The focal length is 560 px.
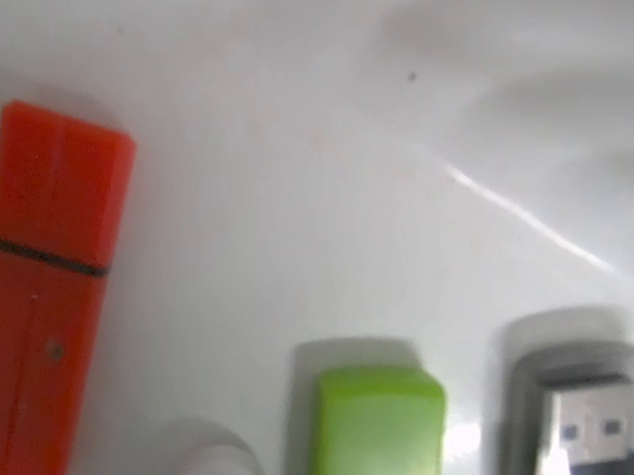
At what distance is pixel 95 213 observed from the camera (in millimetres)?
71

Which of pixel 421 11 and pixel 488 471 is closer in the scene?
pixel 421 11

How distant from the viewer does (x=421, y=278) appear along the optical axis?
0.088 meters

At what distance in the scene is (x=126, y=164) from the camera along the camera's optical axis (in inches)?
2.94

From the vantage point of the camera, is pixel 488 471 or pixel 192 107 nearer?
pixel 192 107

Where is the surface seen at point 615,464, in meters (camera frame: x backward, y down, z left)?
(-0.092, 0.033, -0.044)

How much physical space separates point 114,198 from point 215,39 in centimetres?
2.3

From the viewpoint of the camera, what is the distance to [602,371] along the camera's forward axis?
0.093 metres

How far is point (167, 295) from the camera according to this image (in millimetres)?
82

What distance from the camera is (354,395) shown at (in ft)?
0.273

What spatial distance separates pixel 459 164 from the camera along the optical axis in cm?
8.4

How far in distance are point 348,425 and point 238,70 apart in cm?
4.9

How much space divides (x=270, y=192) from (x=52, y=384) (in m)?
0.040

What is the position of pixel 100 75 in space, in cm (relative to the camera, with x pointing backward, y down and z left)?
(-7.4, -2.0, 2.9)

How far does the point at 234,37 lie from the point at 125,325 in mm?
41

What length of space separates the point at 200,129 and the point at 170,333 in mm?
29

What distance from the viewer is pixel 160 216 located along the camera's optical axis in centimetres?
7.9

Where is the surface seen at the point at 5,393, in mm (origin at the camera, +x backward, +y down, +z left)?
(-72, 21, 45)

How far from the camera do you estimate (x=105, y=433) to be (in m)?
0.087

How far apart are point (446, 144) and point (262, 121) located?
2.5 centimetres
